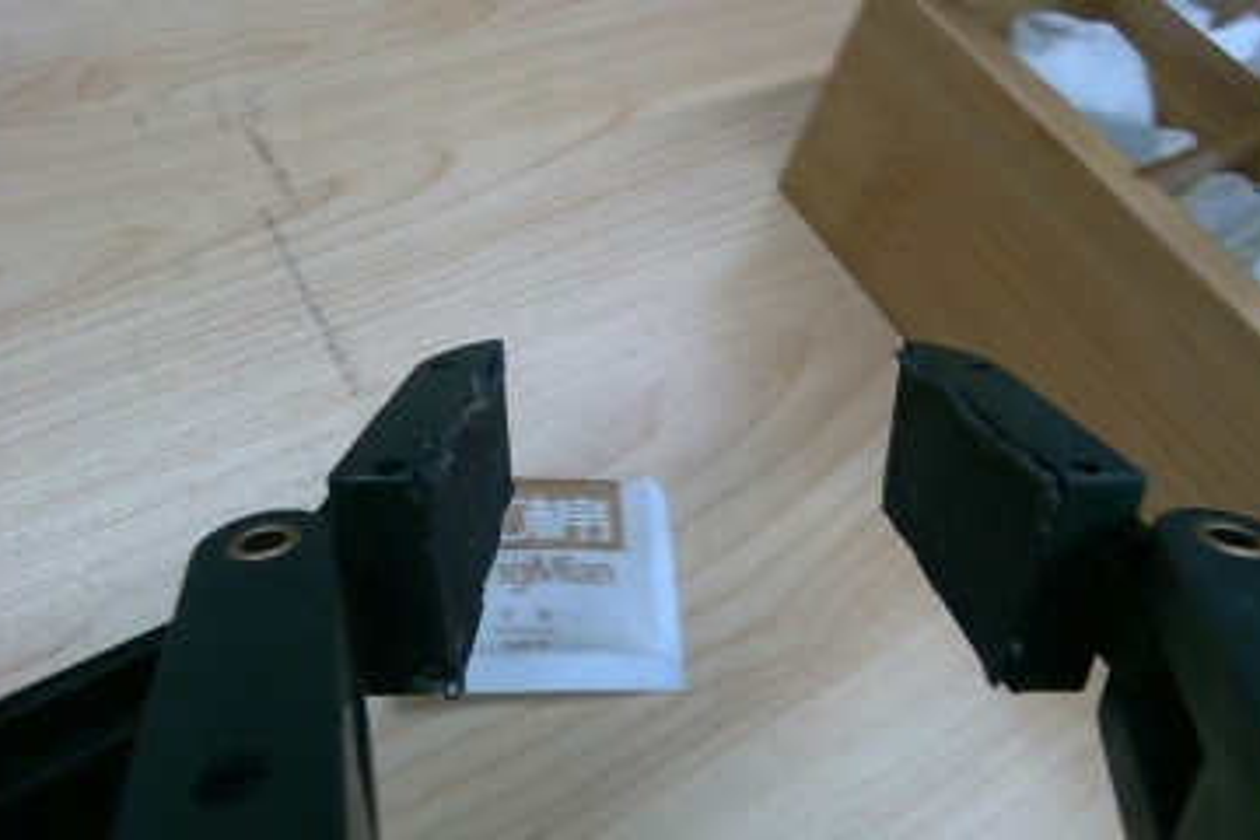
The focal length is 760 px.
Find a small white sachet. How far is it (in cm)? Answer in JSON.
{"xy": [586, 586], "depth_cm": 16.2}
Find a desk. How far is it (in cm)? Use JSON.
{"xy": [173, 264], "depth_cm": 18.6}
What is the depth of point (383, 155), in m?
0.22
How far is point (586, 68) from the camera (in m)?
0.26
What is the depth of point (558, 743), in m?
0.15
